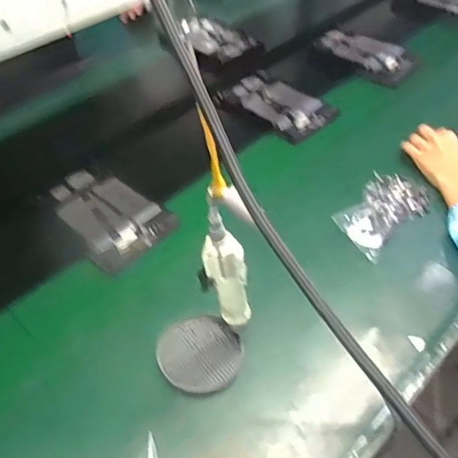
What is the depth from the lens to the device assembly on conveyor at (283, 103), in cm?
104.9
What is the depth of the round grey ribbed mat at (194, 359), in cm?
65.5
